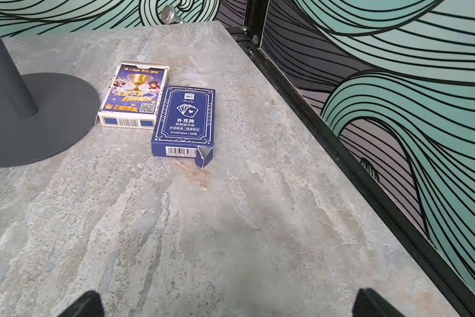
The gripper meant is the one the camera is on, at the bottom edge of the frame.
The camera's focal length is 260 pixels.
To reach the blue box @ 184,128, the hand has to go left.
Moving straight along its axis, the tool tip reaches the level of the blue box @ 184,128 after 19 cm.
